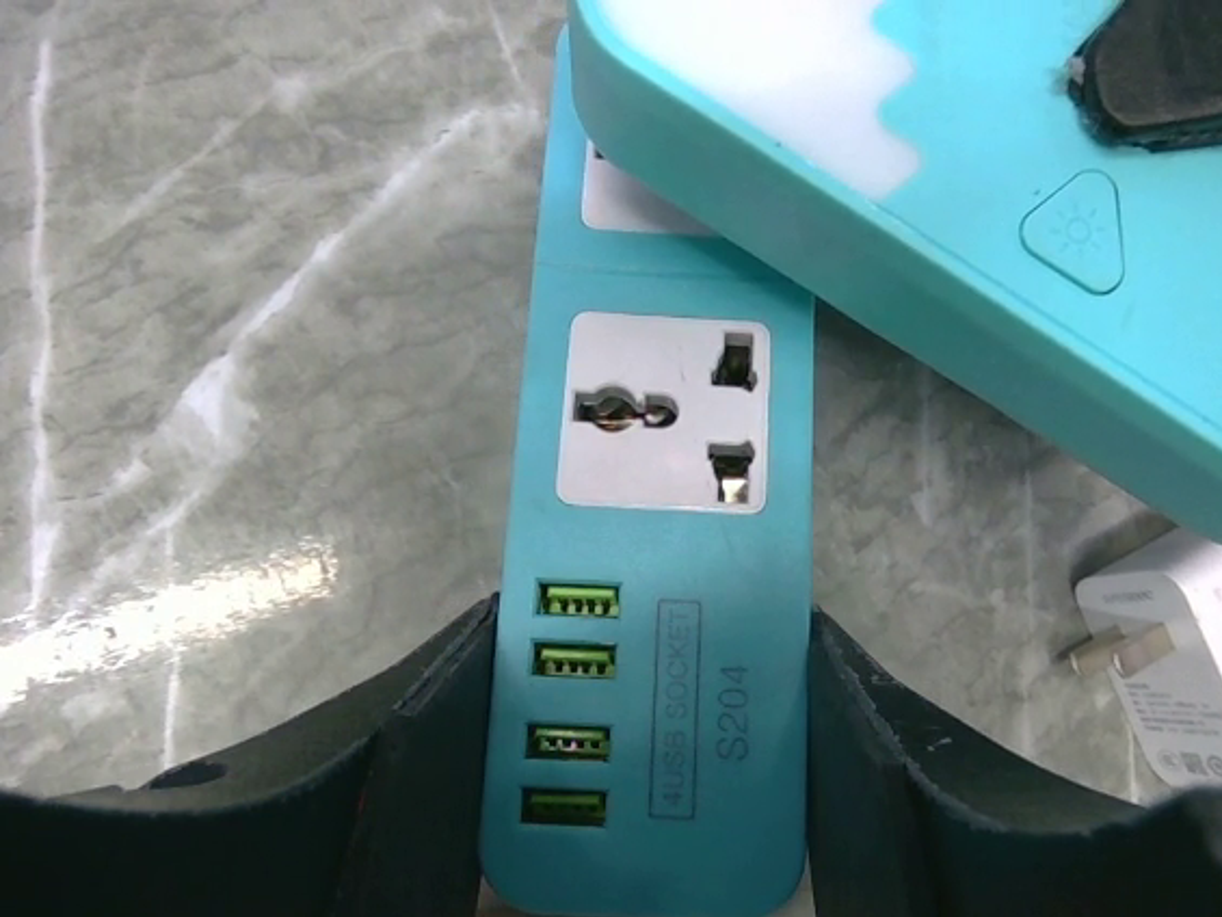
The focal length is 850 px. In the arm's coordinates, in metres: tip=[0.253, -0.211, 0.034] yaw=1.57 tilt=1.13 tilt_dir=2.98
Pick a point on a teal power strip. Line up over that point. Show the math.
Teal power strip: pixel (1171, 314)
Where the gripper would land: (655, 625)
Error right in the picture ≈ 0.047 m
Error up in the picture ≈ 0.035 m
Picture right, in the arm's axes = (cos(yaw), sin(yaw)) = (cos(1.57), sin(1.57)) = (0.001, 1.000)
Picture up, in the arm's axes = (-sin(yaw), cos(yaw)) = (-1.000, 0.001)
Move = error right · picture right + error up · picture up = 0.047 · (0.001, 1.000) + 0.035 · (-1.000, 0.001) = (-0.035, 0.047) m
Goal = tip + move = (0.253, -0.211) + (-0.035, 0.047) = (0.218, -0.164) m
Distance to move = √((-0.035)² + 0.047²) = 0.059 m
Lined up to begin with (within 0.02 m)? 0.059 ≥ 0.02, so no
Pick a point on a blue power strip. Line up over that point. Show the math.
Blue power strip: pixel (645, 758)
Where the gripper would land: (655, 625)
Error right in the picture ≈ -0.007 m
Error up in the picture ≈ -0.022 m
Picture right, in the arm's axes = (cos(yaw), sin(yaw)) = (cos(1.57), sin(1.57)) = (0.001, 1.000)
Picture up, in the arm's axes = (-sin(yaw), cos(yaw)) = (-1.000, 0.001)
Move = error right · picture right + error up · picture up = -0.007 · (0.001, 1.000) + (-0.022) · (-1.000, 0.001) = (0.022, -0.007) m
Goal = tip + move = (0.253, -0.211) + (0.022, -0.007) = (0.275, -0.218) m
Distance to move = √(0.022² + (-0.007)²) = 0.023 m
Lined up to begin with (within 0.02 m)? 0.023 ≥ 0.02, so no
